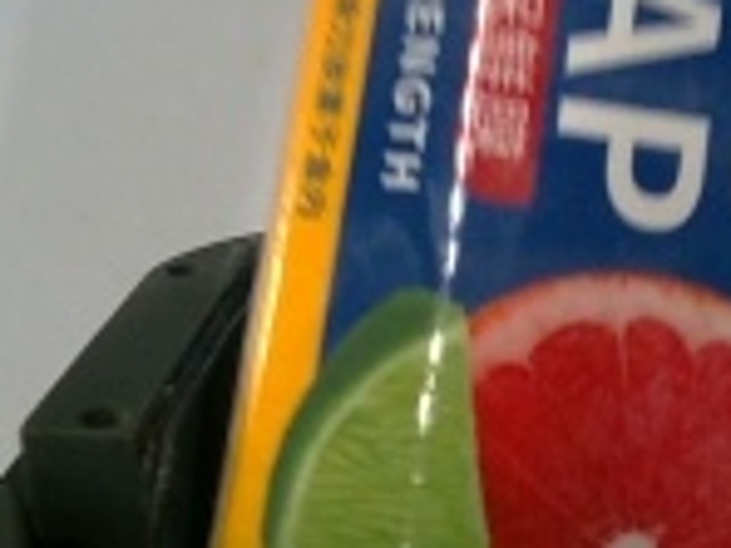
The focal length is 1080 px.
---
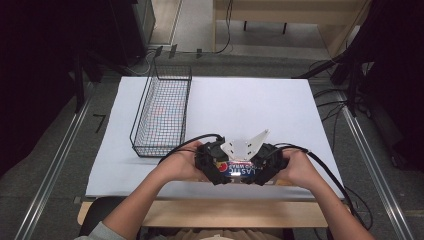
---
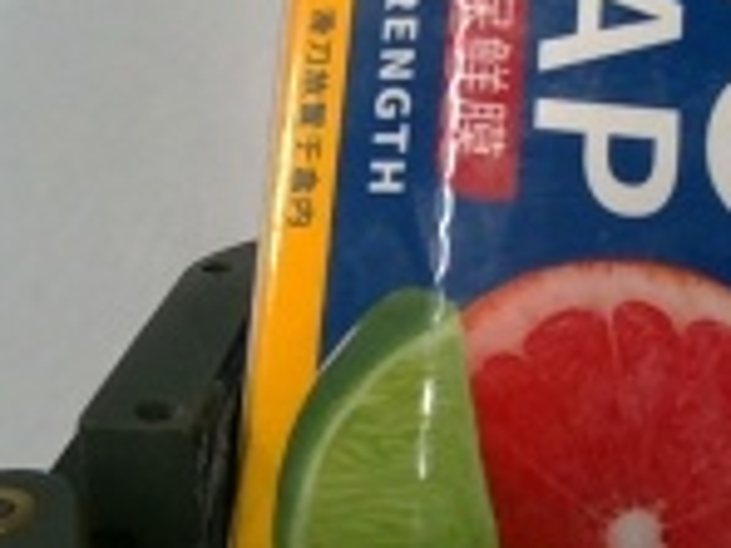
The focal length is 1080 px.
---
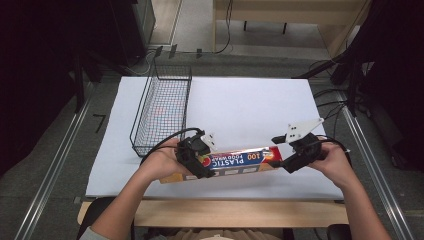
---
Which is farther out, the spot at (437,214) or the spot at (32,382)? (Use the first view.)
the spot at (32,382)

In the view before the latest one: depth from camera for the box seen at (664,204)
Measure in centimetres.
7.6 centimeters

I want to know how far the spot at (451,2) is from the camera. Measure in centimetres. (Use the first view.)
7.3 centimeters

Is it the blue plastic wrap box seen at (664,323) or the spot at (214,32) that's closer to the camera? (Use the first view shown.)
the blue plastic wrap box seen at (664,323)

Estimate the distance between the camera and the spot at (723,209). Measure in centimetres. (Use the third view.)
7.6 centimeters

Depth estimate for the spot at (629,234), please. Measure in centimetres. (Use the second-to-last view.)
7.6 centimeters

